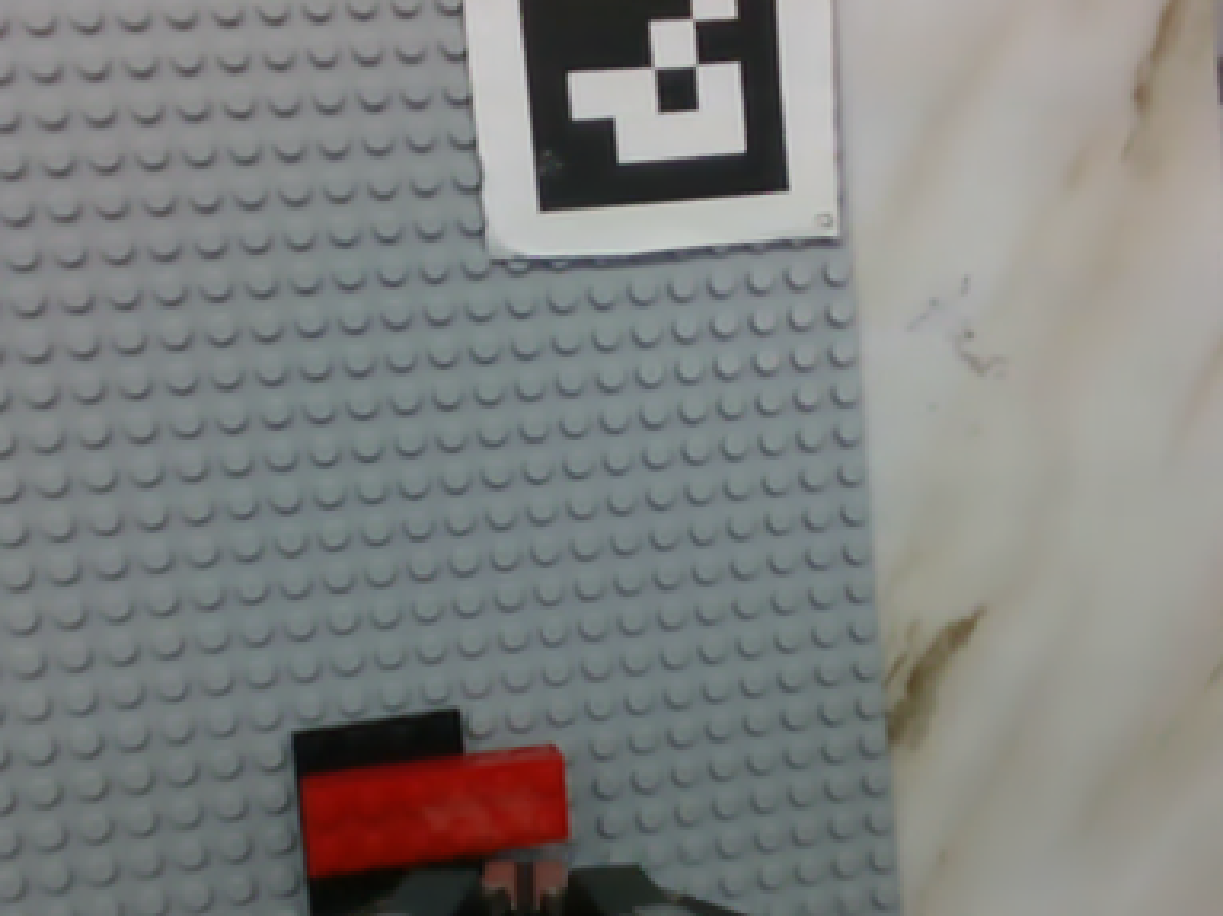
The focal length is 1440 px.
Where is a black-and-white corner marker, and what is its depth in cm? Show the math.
Pixel: (646, 36)
Edge pixels: (475, 95), (833, 82)
Apparent size = √((833 - 475)² + (95 - 82)²) = 358 px
True size ≈ 7.0 cm
Distance = focal length × true size / apparent size = 1440 × 7.0 / 358 = 28.2 cm
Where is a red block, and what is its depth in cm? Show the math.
Pixel: (419, 812)
Edge pixels: (304, 827), (568, 795)
Apparent size = √((568 - 304)² + (827 - 795)²) = 266 px
True size ≈ 4.9 cm
Distance = focal length × true size / apparent size = 1440 × 4.9 / 266 = 26.5 cm
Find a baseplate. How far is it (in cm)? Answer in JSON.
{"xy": [84, 461], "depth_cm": 26.0}
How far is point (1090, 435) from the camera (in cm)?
30.4
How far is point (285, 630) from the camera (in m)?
0.270
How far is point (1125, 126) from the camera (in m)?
0.300
